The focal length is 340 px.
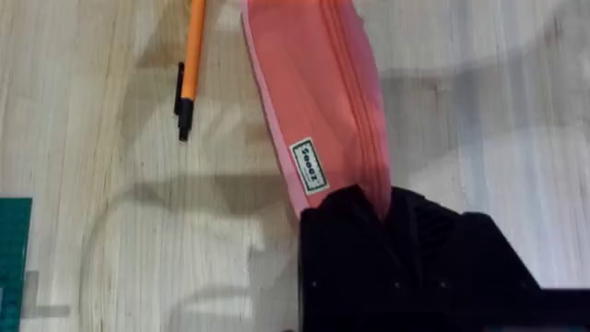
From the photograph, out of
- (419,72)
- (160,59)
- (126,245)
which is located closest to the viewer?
(126,245)

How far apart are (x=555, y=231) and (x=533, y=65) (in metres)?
0.15

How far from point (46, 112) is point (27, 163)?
0.04 meters

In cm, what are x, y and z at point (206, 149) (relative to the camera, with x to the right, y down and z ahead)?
(-6.9, -1.6, 26.7)

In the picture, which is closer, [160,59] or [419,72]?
[160,59]

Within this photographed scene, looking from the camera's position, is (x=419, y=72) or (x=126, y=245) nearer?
(x=126, y=245)

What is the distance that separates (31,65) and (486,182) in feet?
1.25

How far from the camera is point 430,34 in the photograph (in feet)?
0.99

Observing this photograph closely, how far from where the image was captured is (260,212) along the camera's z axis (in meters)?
0.26

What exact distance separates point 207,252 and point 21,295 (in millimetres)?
131

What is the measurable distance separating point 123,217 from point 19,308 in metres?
0.09

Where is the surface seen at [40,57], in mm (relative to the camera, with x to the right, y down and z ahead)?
(-199, -88, 264)

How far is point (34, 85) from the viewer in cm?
26.1

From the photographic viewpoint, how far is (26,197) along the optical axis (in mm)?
248

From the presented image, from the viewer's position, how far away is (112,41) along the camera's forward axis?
272 millimetres

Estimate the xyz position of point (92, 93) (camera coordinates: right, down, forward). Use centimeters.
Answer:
(-15.7, -6.0, 26.4)

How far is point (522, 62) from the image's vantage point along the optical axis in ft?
1.01

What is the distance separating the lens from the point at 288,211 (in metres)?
0.27

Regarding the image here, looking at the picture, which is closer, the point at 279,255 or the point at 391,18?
the point at 279,255

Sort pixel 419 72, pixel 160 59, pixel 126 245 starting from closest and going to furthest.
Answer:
pixel 126 245 < pixel 160 59 < pixel 419 72

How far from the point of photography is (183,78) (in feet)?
0.87

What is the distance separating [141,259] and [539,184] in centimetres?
33.4

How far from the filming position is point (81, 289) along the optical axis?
24.3 cm
